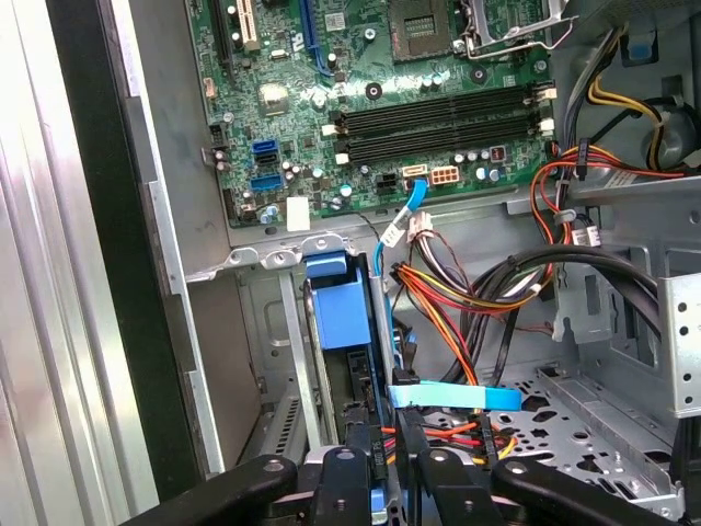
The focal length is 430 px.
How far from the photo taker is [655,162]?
303 mm

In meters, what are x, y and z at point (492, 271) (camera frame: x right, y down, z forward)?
(0.097, 0.002, 0.296)

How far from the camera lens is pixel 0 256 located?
0.344 metres

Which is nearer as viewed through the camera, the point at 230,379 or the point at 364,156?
the point at 230,379

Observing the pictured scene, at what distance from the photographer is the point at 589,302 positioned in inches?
11.42

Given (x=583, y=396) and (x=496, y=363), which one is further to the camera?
(x=496, y=363)

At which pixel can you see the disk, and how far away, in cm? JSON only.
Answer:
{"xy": [342, 330], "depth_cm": 18.8}

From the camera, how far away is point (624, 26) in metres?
0.295

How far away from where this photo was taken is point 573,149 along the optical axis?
0.965ft

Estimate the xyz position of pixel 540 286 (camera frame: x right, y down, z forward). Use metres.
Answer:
(0.127, 0.012, 0.289)

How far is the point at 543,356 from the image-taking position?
35.4 centimetres

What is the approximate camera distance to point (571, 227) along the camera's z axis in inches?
12.00

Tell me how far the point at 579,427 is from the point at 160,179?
0.273m

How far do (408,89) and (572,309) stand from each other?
0.194 meters

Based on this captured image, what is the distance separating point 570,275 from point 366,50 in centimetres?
21.4

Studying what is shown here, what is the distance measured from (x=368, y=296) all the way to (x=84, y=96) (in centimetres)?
13.7

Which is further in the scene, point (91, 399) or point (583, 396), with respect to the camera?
point (91, 399)

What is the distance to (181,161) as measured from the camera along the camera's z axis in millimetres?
260
